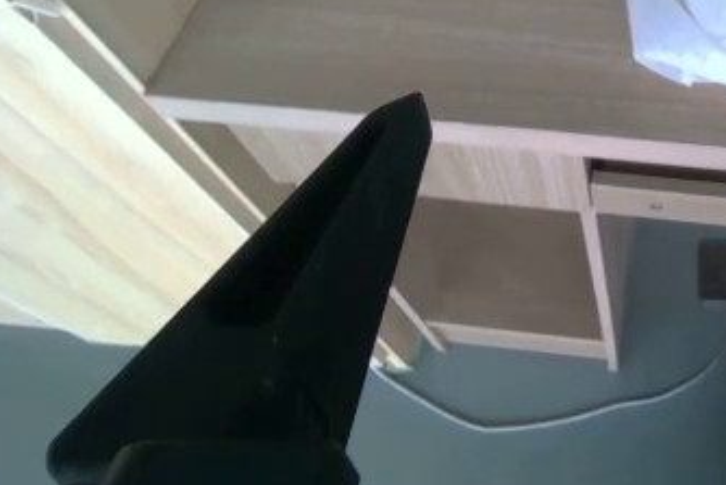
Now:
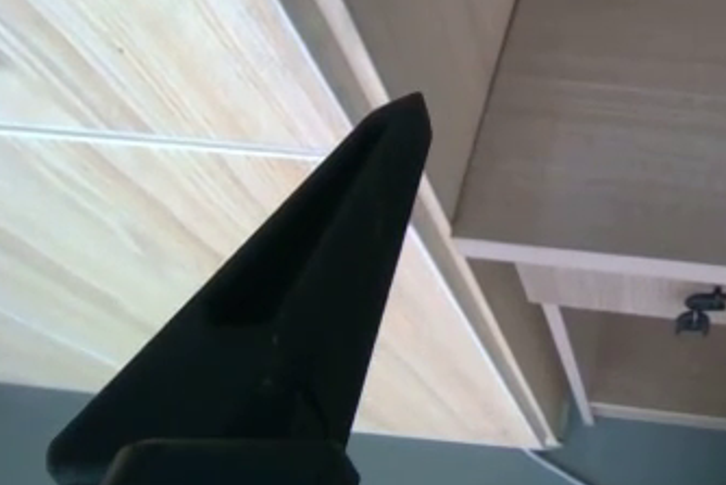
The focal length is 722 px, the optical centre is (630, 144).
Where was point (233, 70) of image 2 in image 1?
out of view
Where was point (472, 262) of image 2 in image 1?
[186, 125]
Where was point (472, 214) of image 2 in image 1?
[169, 77]
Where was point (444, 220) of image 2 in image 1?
[135, 80]
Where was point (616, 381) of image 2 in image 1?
[453, 303]
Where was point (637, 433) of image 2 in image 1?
[488, 356]
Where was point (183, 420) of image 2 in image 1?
on the gripper
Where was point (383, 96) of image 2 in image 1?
out of view
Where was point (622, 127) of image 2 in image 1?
[318, 7]
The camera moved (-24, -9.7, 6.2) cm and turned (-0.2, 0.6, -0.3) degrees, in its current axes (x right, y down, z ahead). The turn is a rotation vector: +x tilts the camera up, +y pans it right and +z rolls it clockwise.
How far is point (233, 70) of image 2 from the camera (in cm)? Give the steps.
Same point in image 1: out of view, so can't triangulate
Estimated depth ≈ 29.6 cm
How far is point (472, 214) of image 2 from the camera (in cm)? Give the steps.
Same point in image 1: (169, 77)
Lens distortion: small
Corrected for the turn = (169, 77) rotated by (0.2, -0.6, 0.3) degrees = (158, 72)
Shift in x = 158 - 472 = -314 px
Pixels from centre = 158 - 630 = -472 px
Depth = (focal length × move right - pixels from centre × move ahead) / shift = (722 × (-24) - (-472) × 6.2) / (-314) = (-17328 - (-2926.4)) / (-314) = -14401.6 / (-314) = 45.9 cm
